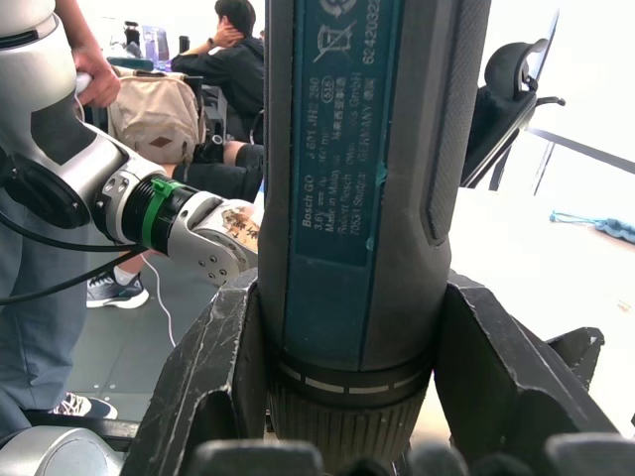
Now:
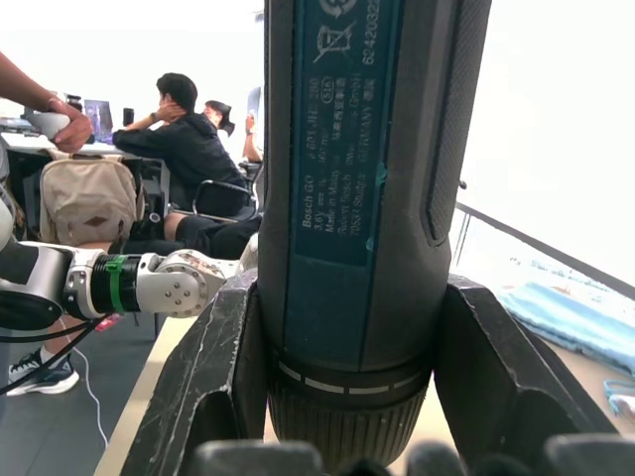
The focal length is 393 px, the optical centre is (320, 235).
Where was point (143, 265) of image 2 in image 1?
moved
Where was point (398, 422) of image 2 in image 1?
on the gripper
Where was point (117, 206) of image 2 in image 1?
[180, 127]
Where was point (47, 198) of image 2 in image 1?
[114, 116]
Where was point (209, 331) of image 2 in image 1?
on the gripper
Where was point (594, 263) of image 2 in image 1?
out of view
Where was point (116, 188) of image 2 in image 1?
[179, 108]
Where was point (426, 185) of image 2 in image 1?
on the gripper
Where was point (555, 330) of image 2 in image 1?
out of view
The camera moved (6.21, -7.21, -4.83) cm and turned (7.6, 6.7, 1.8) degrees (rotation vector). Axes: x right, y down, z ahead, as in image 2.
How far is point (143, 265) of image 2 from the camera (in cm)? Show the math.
Match in image 1: it moved, so can't triangulate
Estimated depth ≈ 37.4 cm
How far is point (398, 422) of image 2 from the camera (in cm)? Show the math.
Match in image 1: it moves with the camera, so can't triangulate
Estimated depth ≈ 8.0 cm
